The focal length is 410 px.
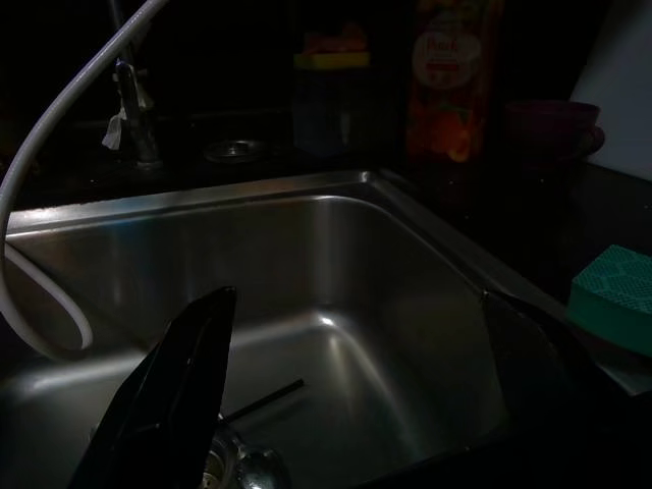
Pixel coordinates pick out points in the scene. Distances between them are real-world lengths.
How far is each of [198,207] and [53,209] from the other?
14.4cm

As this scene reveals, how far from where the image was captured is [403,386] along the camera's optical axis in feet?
1.412

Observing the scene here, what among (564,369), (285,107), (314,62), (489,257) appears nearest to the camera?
(564,369)

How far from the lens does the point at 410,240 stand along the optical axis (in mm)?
401

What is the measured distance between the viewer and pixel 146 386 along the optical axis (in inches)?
2.82

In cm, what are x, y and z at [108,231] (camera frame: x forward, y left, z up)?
(43.6, 22.2, 0.5)

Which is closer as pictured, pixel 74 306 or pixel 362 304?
pixel 74 306

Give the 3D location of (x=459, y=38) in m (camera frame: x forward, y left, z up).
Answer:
(0.422, -0.142, 0.202)

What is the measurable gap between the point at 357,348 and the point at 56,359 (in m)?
0.304

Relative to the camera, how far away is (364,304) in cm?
50.6

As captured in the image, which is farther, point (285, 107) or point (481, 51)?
point (285, 107)

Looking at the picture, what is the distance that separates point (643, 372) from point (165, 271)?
0.427 m

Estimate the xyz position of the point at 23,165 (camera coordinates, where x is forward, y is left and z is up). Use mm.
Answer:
(314, 223, 53)

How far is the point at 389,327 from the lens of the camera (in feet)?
1.516

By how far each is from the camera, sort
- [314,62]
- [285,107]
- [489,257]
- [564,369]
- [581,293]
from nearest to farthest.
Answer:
[564,369] → [581,293] → [489,257] → [314,62] → [285,107]

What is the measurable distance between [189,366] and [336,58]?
18.01 inches

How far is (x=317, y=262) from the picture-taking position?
513 millimetres

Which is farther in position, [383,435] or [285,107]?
[285,107]

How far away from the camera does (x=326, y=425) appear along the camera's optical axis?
42.7cm

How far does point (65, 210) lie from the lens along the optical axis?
434mm

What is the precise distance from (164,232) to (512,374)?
41.8 centimetres

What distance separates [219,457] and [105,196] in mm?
294

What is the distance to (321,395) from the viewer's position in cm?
45.5
